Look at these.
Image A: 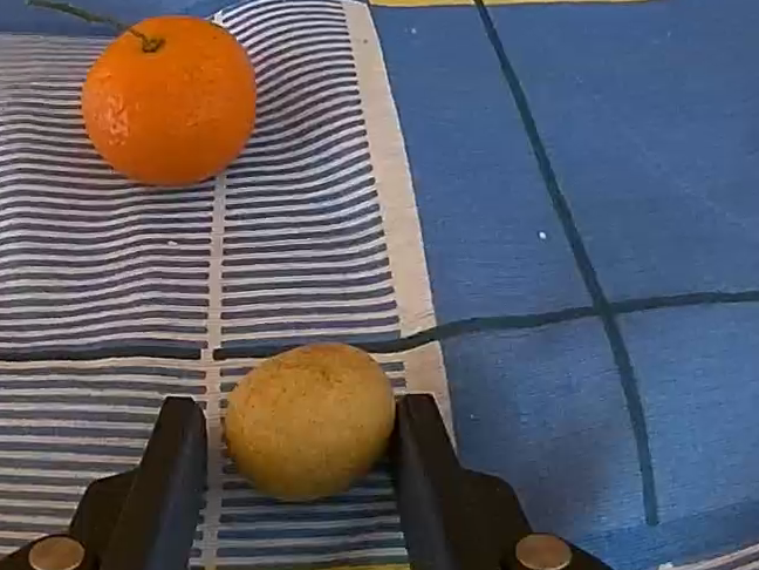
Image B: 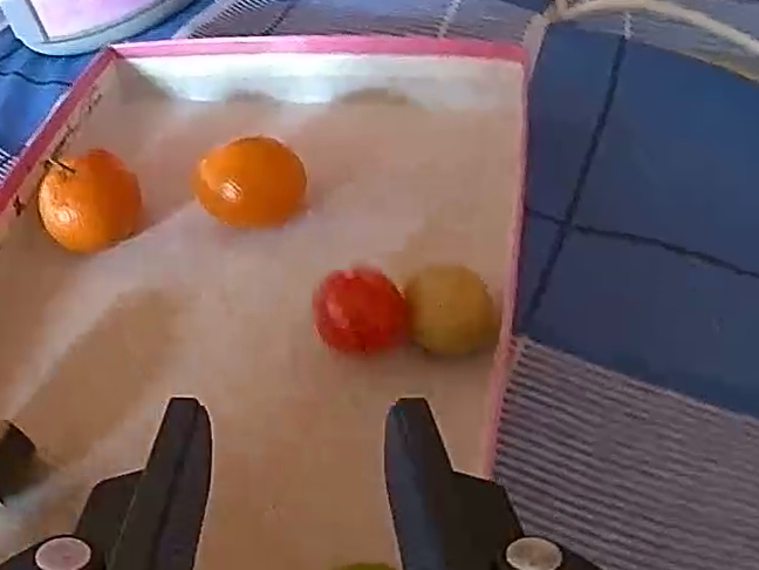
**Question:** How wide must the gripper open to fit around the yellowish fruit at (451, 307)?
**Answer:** 0.026 m.

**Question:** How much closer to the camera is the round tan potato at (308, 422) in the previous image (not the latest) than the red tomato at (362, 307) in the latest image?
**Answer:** 0.092 m.

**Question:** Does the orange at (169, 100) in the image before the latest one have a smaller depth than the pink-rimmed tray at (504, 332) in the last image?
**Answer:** Yes.

